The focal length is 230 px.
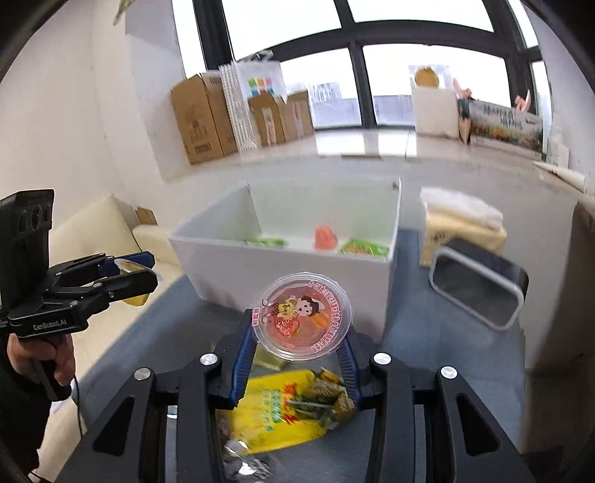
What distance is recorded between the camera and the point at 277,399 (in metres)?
0.177

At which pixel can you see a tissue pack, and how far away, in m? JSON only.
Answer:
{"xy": [461, 230], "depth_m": 0.245}

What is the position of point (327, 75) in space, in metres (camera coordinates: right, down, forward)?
(0.151, -0.814, 0.784)

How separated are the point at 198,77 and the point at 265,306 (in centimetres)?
93.5

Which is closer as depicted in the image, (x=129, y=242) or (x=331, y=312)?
(x=331, y=312)

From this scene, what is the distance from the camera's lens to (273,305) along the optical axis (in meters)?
0.109

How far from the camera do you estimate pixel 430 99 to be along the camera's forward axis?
513 millimetres

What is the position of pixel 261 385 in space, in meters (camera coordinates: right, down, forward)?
(-0.032, 0.128, 0.202)

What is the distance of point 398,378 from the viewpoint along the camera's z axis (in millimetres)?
64

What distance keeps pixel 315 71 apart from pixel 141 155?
2.878ft

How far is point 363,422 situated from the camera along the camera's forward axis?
0.529 ft

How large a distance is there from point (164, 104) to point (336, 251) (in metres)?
0.961

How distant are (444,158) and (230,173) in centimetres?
56.4

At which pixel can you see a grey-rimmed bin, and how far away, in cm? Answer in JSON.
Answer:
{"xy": [480, 282], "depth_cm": 19.5}

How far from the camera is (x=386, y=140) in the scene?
553 millimetres

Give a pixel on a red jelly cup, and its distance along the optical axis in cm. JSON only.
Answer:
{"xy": [303, 316], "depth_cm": 10.3}

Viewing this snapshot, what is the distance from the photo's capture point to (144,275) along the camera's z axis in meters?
0.146

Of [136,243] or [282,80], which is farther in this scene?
[136,243]

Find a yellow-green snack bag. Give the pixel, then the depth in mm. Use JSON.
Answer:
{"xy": [283, 405], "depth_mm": 171}

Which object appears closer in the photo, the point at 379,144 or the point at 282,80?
the point at 379,144

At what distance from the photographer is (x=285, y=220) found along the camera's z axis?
17.09 inches
